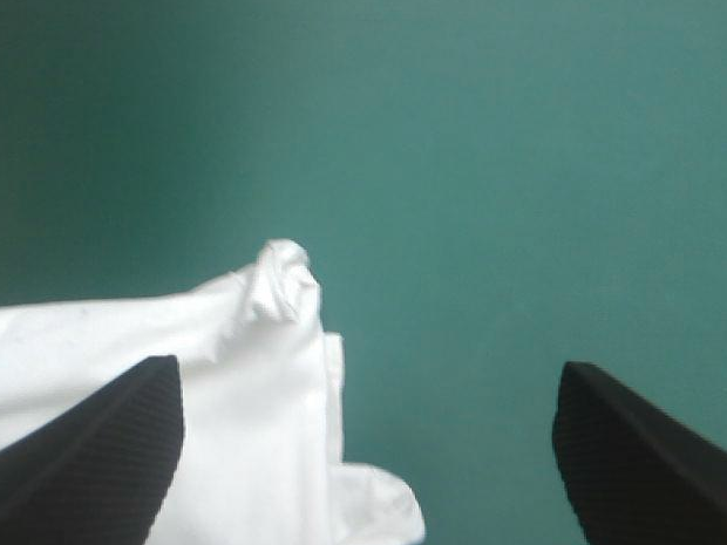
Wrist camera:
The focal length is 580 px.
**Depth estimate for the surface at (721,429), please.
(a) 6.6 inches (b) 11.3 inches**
(b) 11.3 inches

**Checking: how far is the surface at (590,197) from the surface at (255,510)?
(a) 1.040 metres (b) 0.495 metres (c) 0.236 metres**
(c) 0.236 metres

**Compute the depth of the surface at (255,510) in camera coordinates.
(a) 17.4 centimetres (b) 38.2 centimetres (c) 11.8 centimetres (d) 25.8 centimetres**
(d) 25.8 centimetres

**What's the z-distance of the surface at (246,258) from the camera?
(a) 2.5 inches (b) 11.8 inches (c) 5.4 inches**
(b) 11.8 inches

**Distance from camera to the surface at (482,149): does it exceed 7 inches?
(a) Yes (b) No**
(a) Yes

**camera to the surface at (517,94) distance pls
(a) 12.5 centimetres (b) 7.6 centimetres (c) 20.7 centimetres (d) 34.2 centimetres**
(d) 34.2 centimetres

